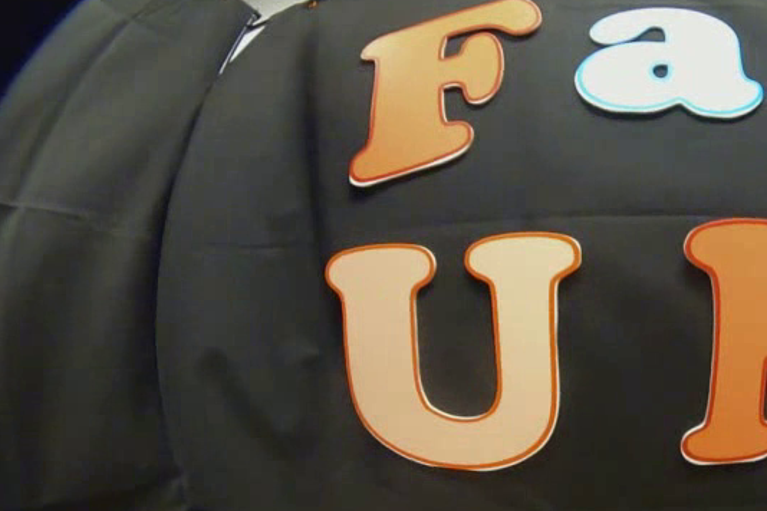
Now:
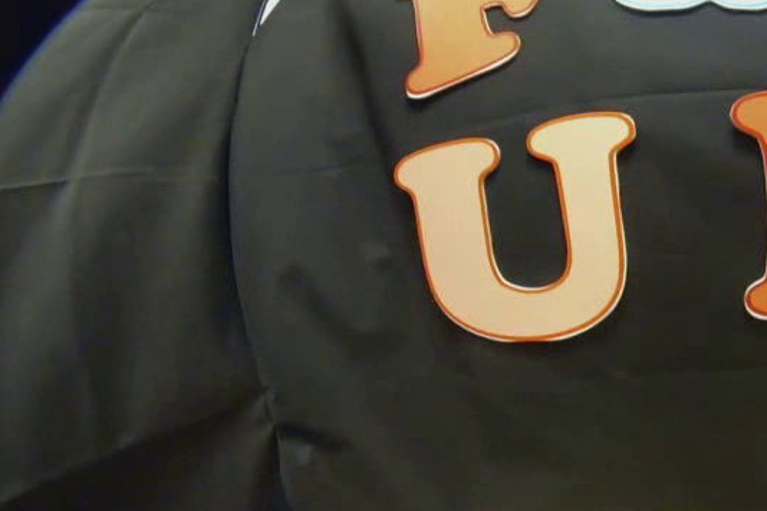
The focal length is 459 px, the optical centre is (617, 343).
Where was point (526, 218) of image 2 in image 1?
[457, 341]
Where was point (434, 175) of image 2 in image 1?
[366, 280]
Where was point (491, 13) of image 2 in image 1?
[450, 95]
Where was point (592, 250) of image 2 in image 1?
[524, 385]
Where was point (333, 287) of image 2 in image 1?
[255, 379]
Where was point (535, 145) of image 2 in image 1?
[473, 263]
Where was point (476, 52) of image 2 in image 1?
[426, 141]
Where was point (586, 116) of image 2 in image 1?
[531, 236]
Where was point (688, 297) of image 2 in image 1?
[621, 438]
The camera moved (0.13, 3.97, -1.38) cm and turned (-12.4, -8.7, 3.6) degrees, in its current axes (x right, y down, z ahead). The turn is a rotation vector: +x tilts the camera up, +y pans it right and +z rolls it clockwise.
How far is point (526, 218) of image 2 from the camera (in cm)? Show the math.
In image 1: (457, 341)
Lens distortion: too large to triangulate
Depth by eye ≈ 31.4 cm
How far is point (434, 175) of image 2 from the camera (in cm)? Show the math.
In image 1: (366, 280)
Lens distortion: too large to triangulate
Depth by eye ≈ 31.3 cm
